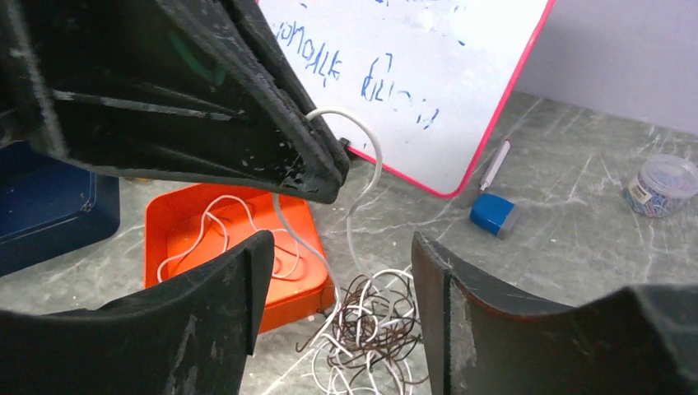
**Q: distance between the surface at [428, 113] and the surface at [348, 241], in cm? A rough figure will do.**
18

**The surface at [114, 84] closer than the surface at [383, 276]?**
yes

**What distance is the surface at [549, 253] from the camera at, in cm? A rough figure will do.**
42

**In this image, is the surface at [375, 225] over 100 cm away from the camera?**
no

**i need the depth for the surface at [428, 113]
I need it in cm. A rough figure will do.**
43

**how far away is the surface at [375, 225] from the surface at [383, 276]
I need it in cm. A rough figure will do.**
7

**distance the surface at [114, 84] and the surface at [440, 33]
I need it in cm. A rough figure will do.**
38

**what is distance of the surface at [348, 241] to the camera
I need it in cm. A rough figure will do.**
44

